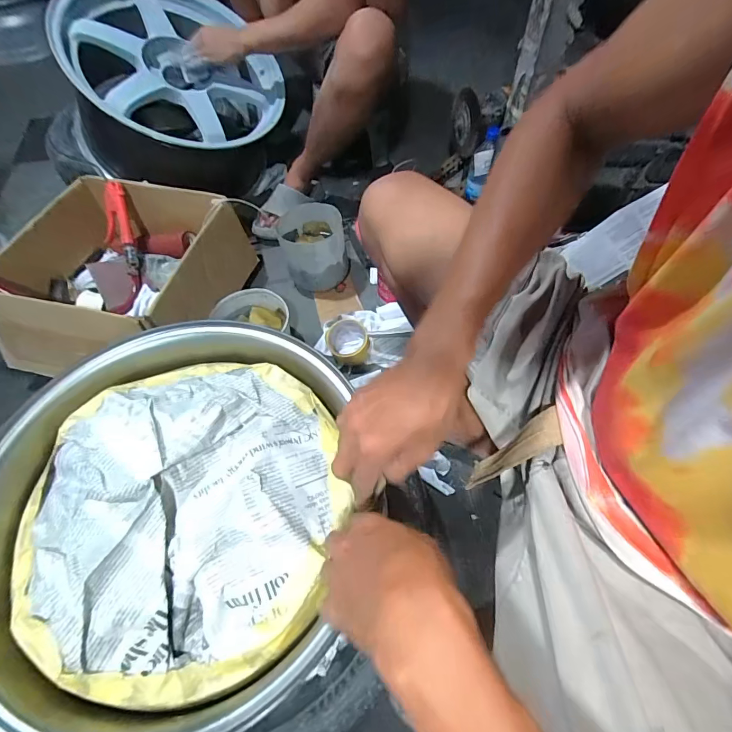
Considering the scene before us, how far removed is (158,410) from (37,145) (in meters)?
1.801

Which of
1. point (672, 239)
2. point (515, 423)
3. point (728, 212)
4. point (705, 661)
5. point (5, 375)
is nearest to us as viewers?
point (728, 212)

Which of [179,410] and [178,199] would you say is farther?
[178,199]

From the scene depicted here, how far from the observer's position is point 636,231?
686mm

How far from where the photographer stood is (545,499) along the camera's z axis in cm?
35.1

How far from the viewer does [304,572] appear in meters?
0.363

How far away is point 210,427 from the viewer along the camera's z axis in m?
0.415

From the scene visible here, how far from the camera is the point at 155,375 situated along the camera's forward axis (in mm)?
507

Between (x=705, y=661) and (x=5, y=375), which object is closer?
(x=705, y=661)

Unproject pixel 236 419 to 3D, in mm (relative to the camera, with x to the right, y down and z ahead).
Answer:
(-144, 59, 439)

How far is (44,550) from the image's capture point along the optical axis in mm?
363

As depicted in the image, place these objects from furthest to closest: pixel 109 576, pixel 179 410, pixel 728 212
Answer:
1. pixel 179 410
2. pixel 109 576
3. pixel 728 212

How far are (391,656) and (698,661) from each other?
24.0 centimetres

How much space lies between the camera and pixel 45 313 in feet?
2.252

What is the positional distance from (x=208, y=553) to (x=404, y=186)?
0.430 meters

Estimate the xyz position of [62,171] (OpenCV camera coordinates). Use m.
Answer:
(-0.837, -0.538, 1.090)

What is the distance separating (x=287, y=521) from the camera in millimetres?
375

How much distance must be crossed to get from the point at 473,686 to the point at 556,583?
15.5 centimetres

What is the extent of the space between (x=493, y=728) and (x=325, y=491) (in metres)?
0.271

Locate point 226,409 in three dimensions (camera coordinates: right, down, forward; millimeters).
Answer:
(-153, 48, 434)

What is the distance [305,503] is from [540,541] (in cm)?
22.2

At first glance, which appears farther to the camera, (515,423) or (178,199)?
(178,199)

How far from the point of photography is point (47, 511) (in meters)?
0.400
